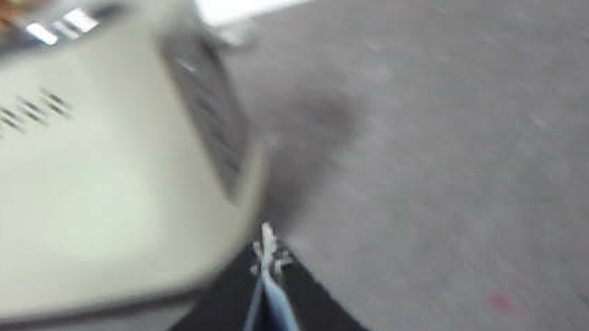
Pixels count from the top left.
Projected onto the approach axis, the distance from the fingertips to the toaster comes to 18.1cm.
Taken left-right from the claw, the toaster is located 10.3cm left.
